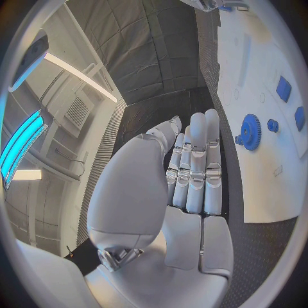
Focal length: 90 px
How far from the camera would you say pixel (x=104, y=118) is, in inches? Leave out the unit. 63.1
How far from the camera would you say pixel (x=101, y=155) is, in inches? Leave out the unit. 47.5
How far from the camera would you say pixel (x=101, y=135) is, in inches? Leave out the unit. 55.3
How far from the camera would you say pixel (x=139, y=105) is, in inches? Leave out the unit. 51.1
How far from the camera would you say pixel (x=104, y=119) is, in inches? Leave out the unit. 62.6
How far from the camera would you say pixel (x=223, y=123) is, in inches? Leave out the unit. 9.8
